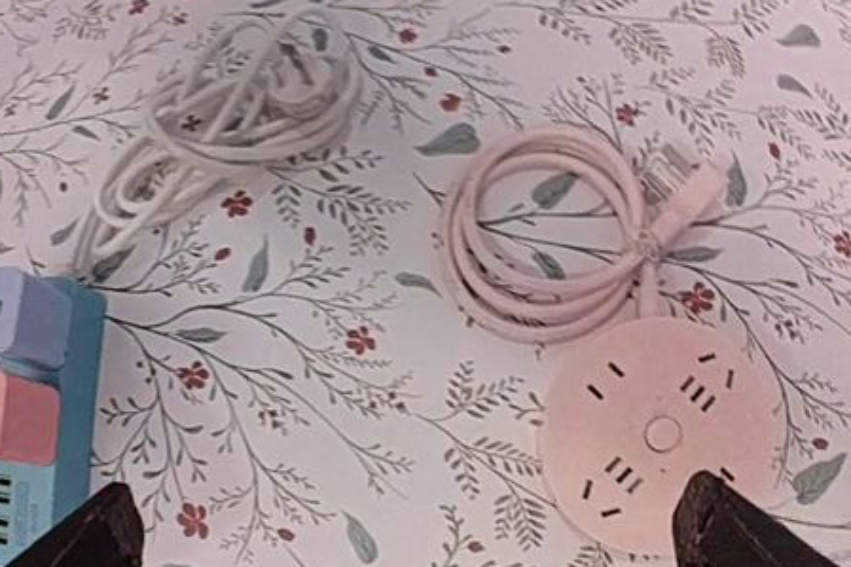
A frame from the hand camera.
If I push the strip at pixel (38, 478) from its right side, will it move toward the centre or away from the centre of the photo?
away from the centre

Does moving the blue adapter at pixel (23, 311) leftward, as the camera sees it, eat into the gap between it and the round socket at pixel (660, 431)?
no

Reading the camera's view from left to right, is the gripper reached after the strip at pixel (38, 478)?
yes

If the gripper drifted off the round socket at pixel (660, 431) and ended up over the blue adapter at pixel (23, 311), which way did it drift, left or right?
left

